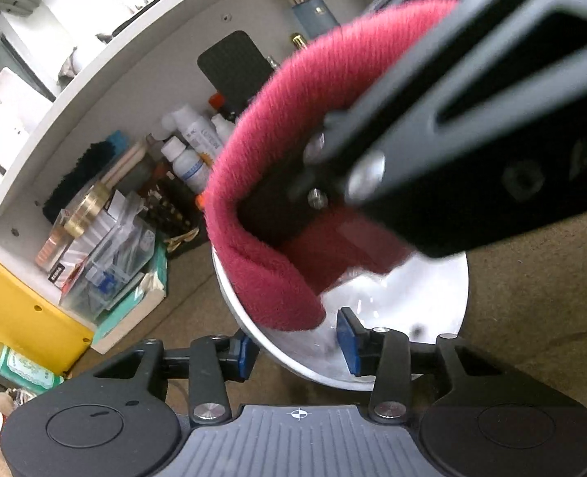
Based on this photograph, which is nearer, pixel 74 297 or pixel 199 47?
pixel 74 297

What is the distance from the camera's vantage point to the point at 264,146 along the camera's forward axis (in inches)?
2.88

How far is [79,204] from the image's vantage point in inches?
11.56

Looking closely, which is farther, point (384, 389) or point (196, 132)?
point (196, 132)

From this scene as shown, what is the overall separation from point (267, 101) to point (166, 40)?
16.87 inches

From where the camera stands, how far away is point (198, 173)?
402 mm

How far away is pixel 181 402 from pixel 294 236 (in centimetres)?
19.9

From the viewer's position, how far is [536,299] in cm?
11.8

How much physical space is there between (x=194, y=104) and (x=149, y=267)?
0.253 metres

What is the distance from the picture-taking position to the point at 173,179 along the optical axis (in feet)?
1.223

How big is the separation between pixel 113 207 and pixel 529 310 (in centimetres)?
40.1

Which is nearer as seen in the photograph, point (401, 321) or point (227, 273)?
point (227, 273)

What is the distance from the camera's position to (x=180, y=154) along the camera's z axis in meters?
0.387

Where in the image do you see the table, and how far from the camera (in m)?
(540,291), 0.118 m

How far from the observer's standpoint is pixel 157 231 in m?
0.360

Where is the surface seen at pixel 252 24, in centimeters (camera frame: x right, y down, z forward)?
(-6.5, -32.9, 38.1)

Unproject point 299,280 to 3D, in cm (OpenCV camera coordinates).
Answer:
(0.2, 1.3, 9.3)

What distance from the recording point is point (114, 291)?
326 millimetres
